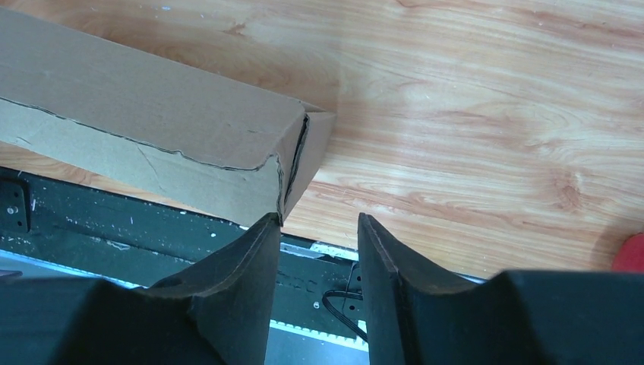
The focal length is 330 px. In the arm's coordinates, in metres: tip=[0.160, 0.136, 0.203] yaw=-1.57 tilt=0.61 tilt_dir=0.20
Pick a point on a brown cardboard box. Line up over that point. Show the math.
Brown cardboard box: at (209, 141)
Where the gripper would land: (341, 146)
Gap right in the image ≈ -0.046 m
Gap up in the image ≈ 0.036 m
Image right, in the arm's axes = (cos(yaw), sin(yaw)) = (cos(-1.57), sin(-1.57)) = (0.001, -1.000)
Image up, in the arm's axes = (-sin(yaw), cos(yaw)) = (1.000, 0.001)
Move = gap right * image right + gap up * image up = -0.046 * (0.001, -1.000) + 0.036 * (1.000, 0.001) = (0.036, 0.046) m
New position = tip + move = (0.160, 0.136) + (0.036, 0.046) = (0.196, 0.182) m
Distance to move = sqrt(0.036^2 + 0.046^2) = 0.058 m
Lined up already (within 0.02 m)? 0.058 >= 0.02, so no
